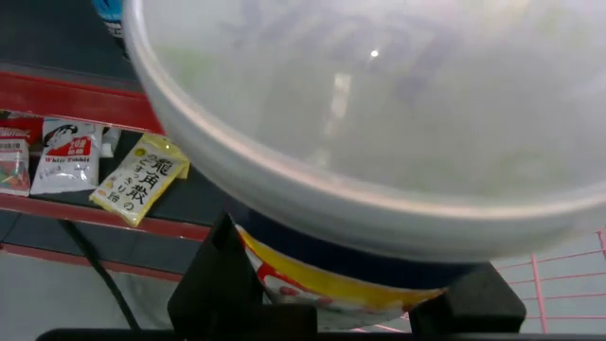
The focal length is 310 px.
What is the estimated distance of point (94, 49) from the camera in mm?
289

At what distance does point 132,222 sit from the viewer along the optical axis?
63.0 cm

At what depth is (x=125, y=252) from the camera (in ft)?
3.268

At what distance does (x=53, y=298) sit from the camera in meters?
0.973

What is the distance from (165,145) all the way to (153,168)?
0.207 feet

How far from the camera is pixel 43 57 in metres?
0.280

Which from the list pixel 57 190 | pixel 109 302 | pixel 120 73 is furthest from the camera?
pixel 109 302

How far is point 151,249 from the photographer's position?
1004mm

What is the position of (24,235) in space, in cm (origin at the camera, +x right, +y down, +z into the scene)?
(-90.5, 20.2, 100.6)

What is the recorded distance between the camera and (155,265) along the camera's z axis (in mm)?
983

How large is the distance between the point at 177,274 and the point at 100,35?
0.835 metres

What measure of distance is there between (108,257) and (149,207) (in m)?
0.501

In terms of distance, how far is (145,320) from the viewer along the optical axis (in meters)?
0.972

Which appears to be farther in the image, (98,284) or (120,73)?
(98,284)

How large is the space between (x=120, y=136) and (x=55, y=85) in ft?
1.635

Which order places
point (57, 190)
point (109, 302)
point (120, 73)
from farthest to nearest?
1. point (109, 302)
2. point (57, 190)
3. point (120, 73)

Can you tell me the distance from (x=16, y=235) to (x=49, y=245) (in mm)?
119

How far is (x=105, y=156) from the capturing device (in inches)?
27.22

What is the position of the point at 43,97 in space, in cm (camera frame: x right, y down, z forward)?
(-24.5, -7.1, 29.1)

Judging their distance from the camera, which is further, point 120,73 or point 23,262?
point 23,262

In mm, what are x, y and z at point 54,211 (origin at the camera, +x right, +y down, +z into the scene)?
(-538, 84, 669)

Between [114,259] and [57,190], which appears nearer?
[57,190]

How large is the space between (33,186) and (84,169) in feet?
0.359
